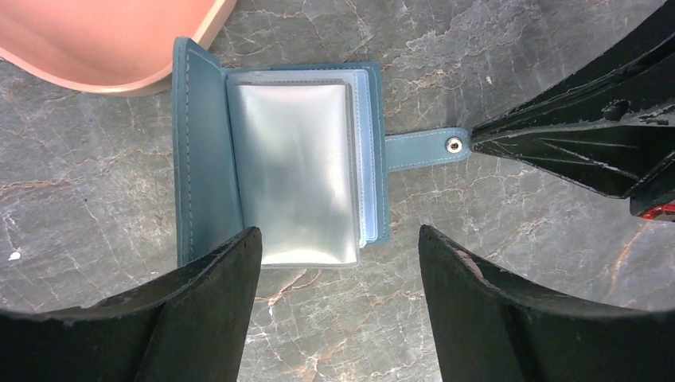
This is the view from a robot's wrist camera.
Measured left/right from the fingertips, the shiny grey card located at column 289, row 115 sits 0.9 inches left.
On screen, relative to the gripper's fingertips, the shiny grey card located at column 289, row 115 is higher.
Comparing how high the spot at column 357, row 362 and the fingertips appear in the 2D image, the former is lower.
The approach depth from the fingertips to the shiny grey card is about 1.9 inches.
